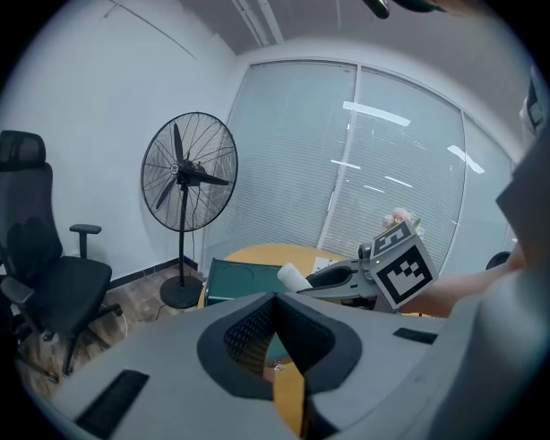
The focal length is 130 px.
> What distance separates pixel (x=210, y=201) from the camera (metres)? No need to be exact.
Roughly 0.80 m.
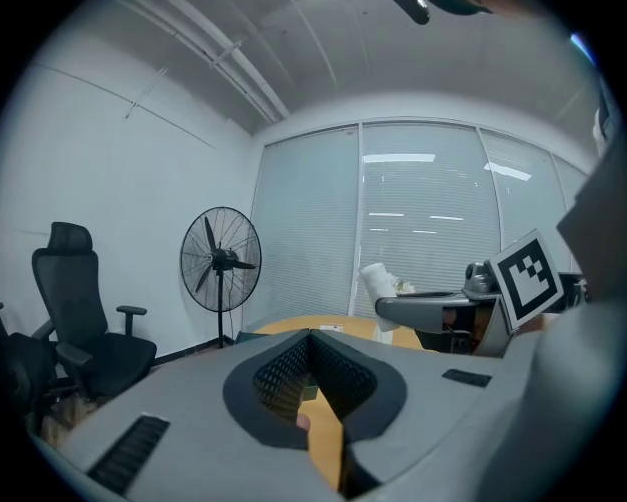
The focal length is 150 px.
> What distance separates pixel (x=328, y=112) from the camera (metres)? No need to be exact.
Roughly 1.31 m.
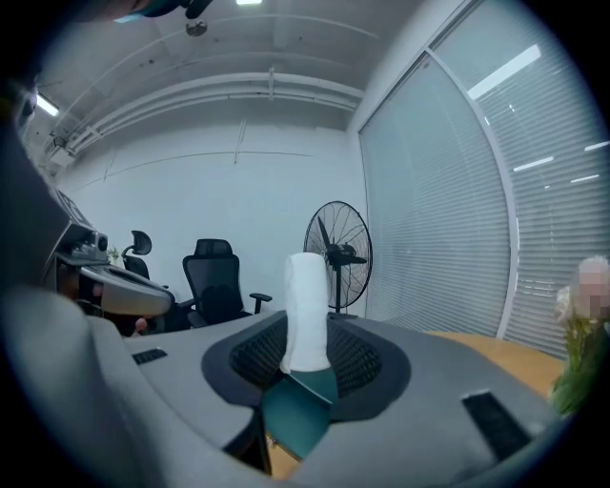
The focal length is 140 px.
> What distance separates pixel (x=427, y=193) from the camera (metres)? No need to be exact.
Roughly 0.70 m.
